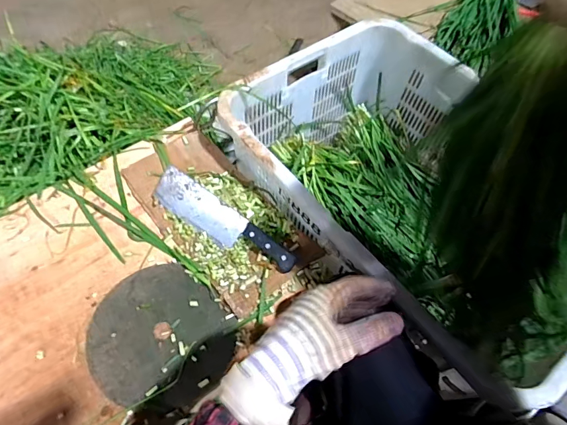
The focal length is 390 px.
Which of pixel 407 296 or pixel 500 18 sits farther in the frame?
pixel 500 18

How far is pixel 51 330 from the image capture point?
0.548 metres

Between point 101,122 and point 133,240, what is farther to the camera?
point 101,122

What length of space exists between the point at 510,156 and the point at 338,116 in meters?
0.642

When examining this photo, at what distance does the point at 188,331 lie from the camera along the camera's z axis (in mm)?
562

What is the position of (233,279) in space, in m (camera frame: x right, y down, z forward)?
(-0.077, 0.104, 0.599)

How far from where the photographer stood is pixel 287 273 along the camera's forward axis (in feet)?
2.025

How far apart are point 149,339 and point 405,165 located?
2.192 ft

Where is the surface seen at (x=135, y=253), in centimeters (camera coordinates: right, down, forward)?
(-23.9, 6.6, 62.1)

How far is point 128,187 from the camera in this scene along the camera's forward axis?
68.2 centimetres

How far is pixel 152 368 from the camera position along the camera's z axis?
0.536 metres

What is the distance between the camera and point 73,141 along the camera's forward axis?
2.413ft

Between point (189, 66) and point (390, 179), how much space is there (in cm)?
69.0

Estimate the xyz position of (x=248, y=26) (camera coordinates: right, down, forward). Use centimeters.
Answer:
(-11.8, -61.5, 130.4)

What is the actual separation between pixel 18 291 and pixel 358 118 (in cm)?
78.0

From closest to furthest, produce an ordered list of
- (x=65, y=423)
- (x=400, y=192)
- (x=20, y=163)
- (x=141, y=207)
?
1. (x=65, y=423)
2. (x=141, y=207)
3. (x=20, y=163)
4. (x=400, y=192)

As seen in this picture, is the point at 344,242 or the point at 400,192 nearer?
the point at 344,242

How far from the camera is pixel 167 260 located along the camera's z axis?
618 mm

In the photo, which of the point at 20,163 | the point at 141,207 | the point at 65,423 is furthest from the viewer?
the point at 20,163

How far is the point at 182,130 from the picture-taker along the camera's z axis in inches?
29.54

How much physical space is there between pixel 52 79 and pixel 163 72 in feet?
1.276

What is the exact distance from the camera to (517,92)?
330mm

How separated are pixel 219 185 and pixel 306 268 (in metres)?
0.212
